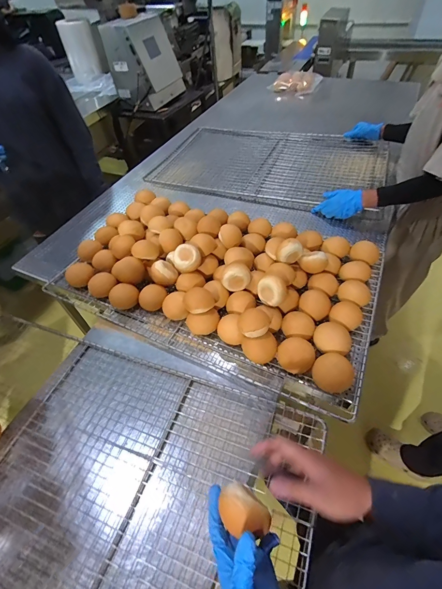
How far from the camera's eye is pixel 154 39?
164.0 cm

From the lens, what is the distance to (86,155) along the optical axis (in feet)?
4.060

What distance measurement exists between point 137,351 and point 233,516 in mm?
442

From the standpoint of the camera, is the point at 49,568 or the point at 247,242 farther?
the point at 247,242

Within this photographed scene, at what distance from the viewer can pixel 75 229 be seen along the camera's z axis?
1095 mm

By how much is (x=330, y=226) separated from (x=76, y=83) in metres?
1.947

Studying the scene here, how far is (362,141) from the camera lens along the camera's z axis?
1276mm

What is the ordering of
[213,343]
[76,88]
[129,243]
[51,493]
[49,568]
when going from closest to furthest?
1. [49,568]
2. [51,493]
3. [213,343]
4. [129,243]
5. [76,88]

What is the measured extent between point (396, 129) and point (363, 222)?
19.42 inches

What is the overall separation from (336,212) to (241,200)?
346 mm

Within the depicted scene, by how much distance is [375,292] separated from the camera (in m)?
0.789

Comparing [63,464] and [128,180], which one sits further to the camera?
[128,180]

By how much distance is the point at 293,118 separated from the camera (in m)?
1.786

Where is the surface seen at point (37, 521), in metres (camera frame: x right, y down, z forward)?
(-0.321, 0.398, 0.525)

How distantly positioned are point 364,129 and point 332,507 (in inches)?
54.32

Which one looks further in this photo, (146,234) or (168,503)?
(146,234)

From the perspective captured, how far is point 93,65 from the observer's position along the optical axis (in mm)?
2087

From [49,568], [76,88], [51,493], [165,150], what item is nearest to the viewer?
[49,568]

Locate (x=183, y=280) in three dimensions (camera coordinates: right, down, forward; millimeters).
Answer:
(-102, -38, 805)

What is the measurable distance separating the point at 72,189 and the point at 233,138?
785 mm

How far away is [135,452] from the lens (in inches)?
23.12

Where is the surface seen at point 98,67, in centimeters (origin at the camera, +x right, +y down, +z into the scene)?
(-85.6, -158.7, 209.9)

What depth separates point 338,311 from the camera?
713mm
